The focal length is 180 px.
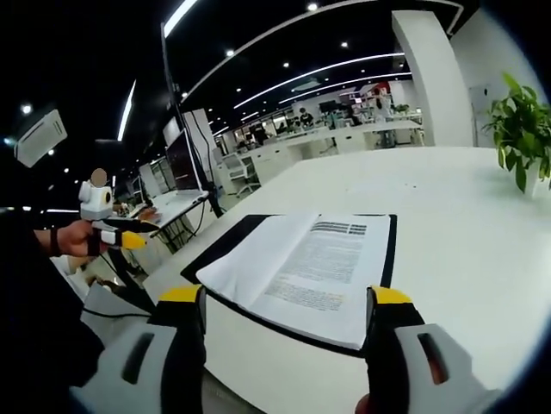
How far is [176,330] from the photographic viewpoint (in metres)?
0.079

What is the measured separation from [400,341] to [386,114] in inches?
197.74

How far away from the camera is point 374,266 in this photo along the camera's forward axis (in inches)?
10.23

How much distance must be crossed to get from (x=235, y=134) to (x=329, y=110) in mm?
2996

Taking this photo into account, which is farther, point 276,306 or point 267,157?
point 267,157

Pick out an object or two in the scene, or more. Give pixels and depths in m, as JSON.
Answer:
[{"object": "printed page", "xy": [323, 263], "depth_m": 0.311}]

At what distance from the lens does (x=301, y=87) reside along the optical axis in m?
4.972

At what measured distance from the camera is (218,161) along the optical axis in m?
3.569

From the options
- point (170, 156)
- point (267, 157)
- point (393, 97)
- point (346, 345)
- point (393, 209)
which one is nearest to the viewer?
point (346, 345)

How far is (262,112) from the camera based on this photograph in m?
5.215

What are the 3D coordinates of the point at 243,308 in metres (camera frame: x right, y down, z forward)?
(-0.067, 0.165, 0.273)

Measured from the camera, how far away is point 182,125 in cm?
58.7

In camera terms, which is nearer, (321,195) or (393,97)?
(321,195)

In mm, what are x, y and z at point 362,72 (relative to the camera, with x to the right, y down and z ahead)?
(2763, -4796, 4451)

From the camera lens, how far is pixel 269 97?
4.977 m

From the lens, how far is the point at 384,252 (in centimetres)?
28.0

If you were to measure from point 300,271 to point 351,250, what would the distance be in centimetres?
10.1

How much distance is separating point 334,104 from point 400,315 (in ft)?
19.375
